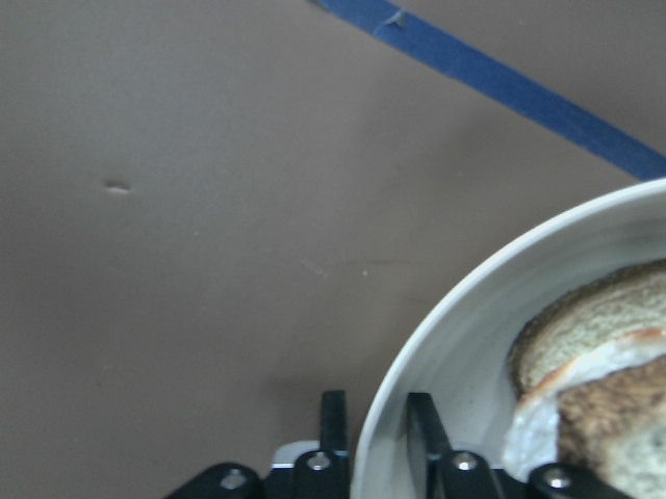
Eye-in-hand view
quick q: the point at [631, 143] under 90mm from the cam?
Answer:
no
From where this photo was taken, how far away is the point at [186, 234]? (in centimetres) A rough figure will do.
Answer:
Estimated at 14cm.
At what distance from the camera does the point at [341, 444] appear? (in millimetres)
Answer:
That's 124mm.
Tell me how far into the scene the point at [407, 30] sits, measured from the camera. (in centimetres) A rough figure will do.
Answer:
Somewhere near 14cm.
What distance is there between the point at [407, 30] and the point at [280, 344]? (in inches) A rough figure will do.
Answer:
Straight line: 4in.
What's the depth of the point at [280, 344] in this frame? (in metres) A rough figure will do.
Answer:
About 0.15m.
